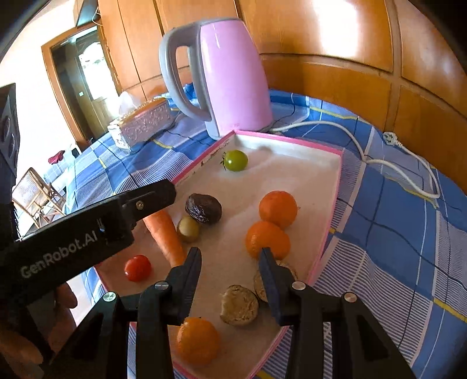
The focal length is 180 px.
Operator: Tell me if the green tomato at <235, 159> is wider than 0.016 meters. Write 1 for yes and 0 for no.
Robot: 1
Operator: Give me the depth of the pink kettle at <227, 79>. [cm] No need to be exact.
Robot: 24 centimeters
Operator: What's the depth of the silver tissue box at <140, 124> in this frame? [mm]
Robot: 381 millimeters
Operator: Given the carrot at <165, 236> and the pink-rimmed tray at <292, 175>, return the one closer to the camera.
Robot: the carrot
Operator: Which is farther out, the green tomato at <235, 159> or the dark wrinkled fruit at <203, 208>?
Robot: the green tomato
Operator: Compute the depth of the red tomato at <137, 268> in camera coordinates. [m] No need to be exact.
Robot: 0.15 meters
